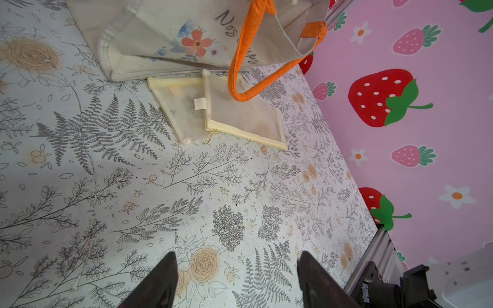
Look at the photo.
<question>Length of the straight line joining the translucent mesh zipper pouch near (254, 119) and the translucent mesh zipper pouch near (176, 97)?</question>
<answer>17.6 centimeters</answer>
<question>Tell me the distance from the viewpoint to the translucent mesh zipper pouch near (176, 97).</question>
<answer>30.0 centimeters</answer>
